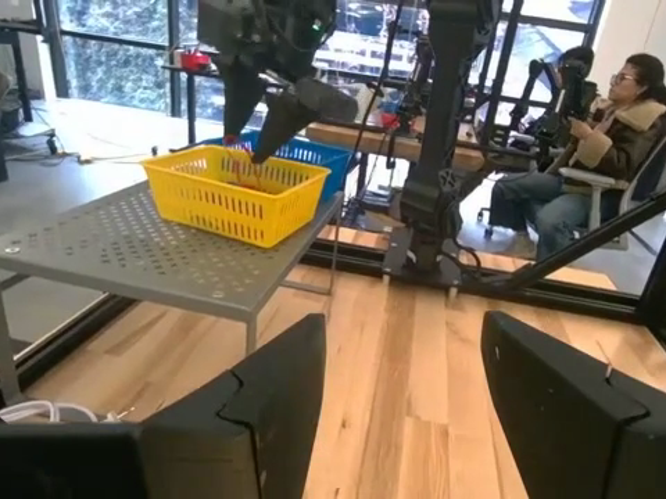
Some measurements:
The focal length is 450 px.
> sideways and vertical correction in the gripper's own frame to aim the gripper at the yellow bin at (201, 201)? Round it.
Move 0.17 m to the left and 0.04 m down.
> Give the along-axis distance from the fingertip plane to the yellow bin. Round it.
Something like 0.31 m.
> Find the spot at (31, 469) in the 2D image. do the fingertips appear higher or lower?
The fingertips are higher in the 2D image.
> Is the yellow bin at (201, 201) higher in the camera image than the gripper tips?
Yes.
